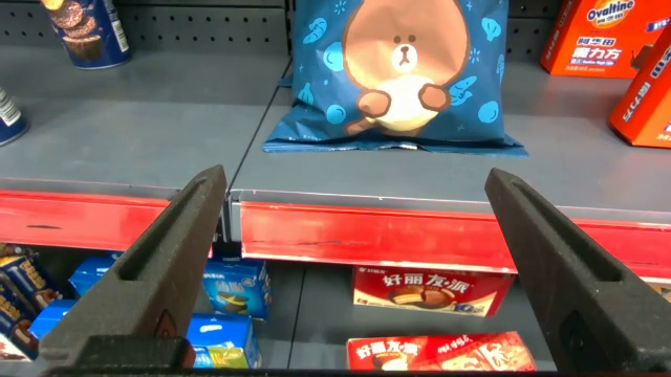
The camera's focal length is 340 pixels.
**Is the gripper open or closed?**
The gripper is open.

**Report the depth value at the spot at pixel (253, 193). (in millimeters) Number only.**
245

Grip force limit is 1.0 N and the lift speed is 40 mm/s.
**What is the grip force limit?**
The grip force limit is 1.0 N.

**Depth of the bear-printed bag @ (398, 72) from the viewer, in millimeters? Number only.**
239

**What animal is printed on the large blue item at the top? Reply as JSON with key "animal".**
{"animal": "bear"}

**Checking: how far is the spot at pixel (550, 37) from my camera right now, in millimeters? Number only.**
434

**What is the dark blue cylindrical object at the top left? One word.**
Can

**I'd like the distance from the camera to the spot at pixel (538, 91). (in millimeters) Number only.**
385

